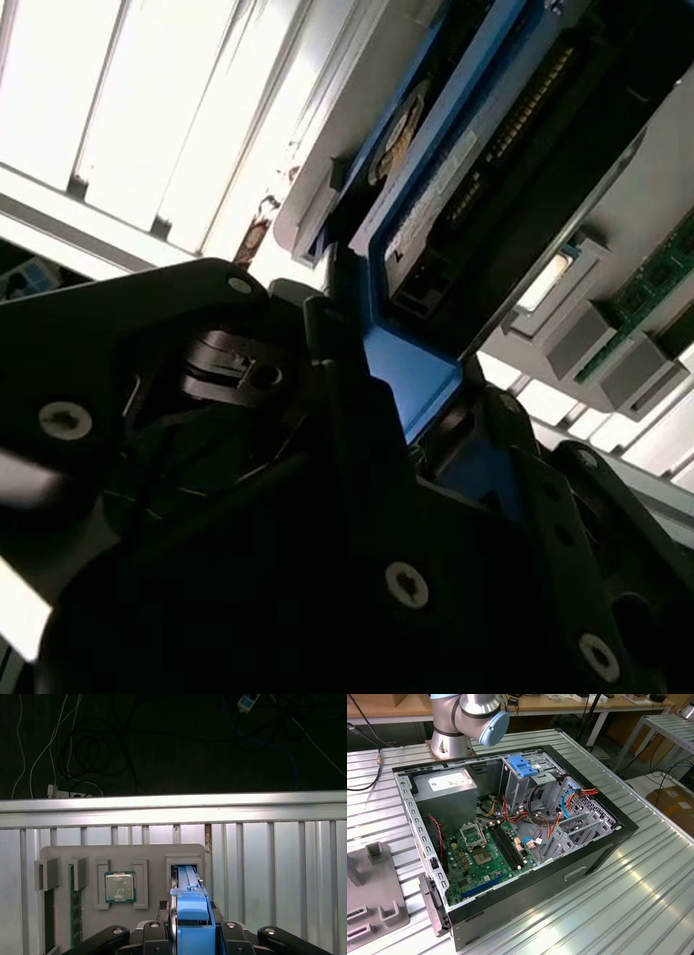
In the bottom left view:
1. As seen in the photo, which lies farther from the camera: the disk at x=191, y=909 or the grey tray at x=152, y=857?
The grey tray.
2. Determine whether the chip at x=119, y=886 is wider than 2 cm. Return a boolean.
True
3. the depth at the chip at x=119, y=886?
25.4 cm.
4. Determine the distance from the ribbed table at x=270, y=868 to the disk at x=191, y=909.
19.5 cm.
